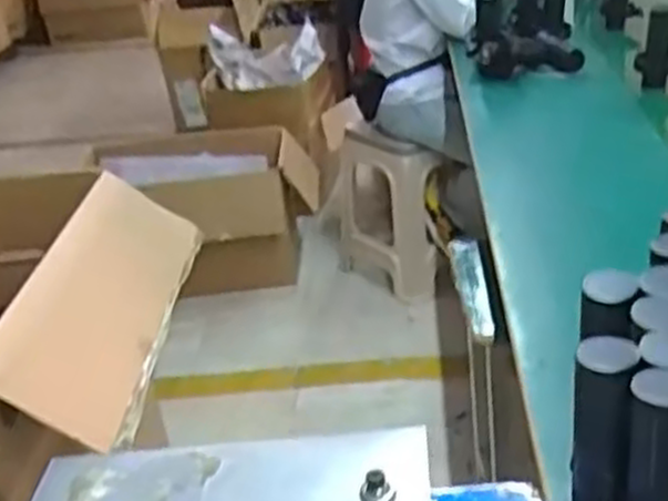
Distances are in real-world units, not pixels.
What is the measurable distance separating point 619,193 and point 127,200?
0.822 m

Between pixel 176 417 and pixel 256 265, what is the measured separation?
1.973 feet

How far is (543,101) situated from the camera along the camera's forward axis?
1818 millimetres

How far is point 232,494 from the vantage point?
2.104ft

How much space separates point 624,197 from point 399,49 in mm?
1094

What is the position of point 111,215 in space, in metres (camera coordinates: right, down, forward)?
(-0.349, -0.052, 1.438)

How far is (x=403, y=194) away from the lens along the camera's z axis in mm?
2523

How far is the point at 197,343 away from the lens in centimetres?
246.2

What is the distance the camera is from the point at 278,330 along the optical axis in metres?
2.512

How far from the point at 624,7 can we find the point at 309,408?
4.506ft

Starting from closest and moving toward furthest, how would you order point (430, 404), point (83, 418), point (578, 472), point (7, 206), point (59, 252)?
point (578, 472) < point (83, 418) < point (59, 252) < point (7, 206) < point (430, 404)

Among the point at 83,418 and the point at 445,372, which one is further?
the point at 445,372

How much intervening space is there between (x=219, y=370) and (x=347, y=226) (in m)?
0.646

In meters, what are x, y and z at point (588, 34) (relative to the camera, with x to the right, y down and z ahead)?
(0.733, -0.617, 2.465)

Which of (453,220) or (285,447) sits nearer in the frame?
(285,447)

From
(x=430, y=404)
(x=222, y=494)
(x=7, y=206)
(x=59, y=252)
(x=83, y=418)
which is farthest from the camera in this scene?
(x=430, y=404)

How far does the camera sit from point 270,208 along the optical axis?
2.582 meters

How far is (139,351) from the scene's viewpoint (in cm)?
124.2

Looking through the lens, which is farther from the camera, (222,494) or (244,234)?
(244,234)

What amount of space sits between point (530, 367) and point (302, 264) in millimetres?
1887

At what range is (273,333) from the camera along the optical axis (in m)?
2.501

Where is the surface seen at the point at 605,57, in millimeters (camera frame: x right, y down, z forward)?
(770, -547, 2423)

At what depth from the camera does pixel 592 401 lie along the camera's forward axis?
708mm
